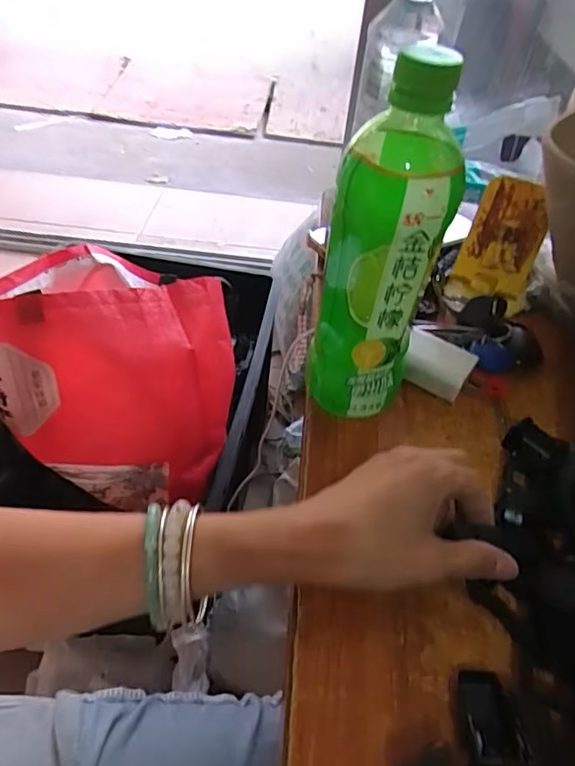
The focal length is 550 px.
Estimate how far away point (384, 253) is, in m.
0.284
